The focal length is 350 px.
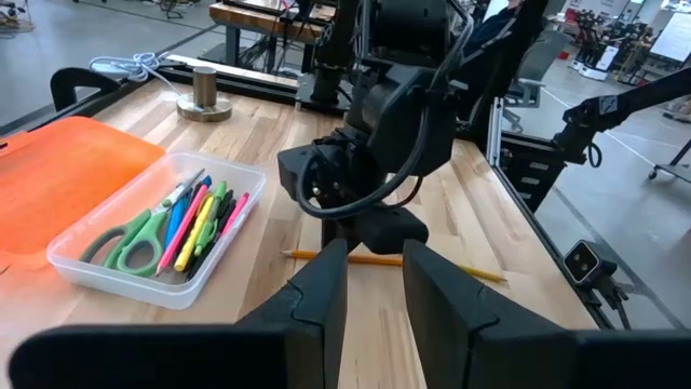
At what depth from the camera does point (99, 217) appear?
351 millimetres

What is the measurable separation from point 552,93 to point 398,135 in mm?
4724

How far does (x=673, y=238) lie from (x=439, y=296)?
140.41 inches

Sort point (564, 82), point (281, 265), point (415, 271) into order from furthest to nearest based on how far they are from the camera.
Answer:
point (564, 82) > point (281, 265) > point (415, 271)

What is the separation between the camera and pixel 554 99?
3.913 metres

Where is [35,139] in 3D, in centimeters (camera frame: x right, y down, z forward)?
(-36.1, -6.7, 40.0)

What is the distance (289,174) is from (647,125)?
6744 mm

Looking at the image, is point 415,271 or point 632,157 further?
point 632,157

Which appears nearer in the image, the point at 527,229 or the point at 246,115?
the point at 527,229

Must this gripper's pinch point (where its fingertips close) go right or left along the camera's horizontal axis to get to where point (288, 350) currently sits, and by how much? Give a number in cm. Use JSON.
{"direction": "left", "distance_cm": 1.7}

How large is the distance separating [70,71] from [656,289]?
283.7cm

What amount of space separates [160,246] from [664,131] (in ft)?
22.253

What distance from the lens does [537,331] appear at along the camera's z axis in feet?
0.182

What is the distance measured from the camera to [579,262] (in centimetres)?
45.6

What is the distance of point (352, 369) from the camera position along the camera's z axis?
0.302m

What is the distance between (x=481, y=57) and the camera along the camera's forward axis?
2.370 ft

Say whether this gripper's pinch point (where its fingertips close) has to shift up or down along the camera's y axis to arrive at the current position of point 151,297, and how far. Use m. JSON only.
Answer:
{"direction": "down", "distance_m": 0.068}

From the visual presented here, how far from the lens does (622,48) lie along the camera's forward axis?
4.522 metres

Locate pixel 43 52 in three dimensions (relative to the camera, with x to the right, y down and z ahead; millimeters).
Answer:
(-2519, -1202, 2870)

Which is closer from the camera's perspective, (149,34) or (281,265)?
(281,265)

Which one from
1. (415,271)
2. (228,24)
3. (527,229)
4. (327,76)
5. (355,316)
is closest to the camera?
(415,271)

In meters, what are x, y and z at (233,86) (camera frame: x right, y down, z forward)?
(-0.248, -0.240, 0.757)

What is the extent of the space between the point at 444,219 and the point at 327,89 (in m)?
0.399

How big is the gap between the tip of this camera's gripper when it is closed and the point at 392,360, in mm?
244

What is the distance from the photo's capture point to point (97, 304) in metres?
0.301

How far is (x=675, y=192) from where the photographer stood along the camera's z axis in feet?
11.188

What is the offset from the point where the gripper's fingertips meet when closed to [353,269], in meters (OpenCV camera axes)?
(-0.004, 0.063, 0.291)
